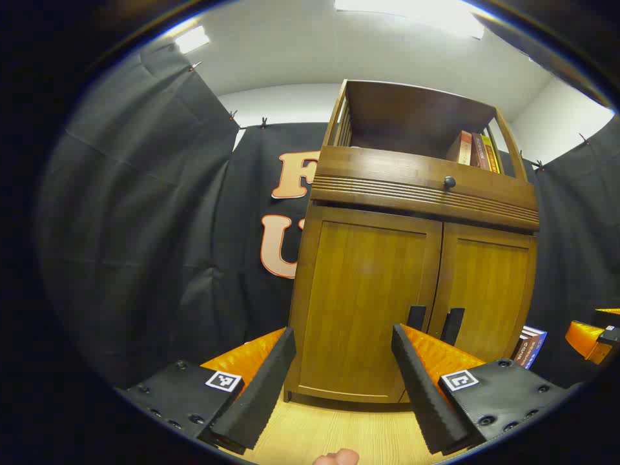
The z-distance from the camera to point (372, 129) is 81.0 centimetres.
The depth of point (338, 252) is 39.7 centimetres.
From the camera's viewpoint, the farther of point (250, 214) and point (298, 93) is point (298, 93).
